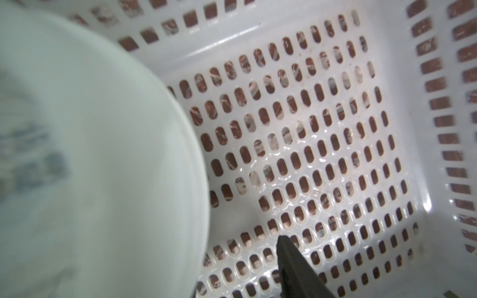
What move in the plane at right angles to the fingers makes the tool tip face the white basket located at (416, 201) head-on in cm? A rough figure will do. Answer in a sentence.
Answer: To line the gripper up with the white basket, it should move 12 centimetres right and 0 centimetres up.
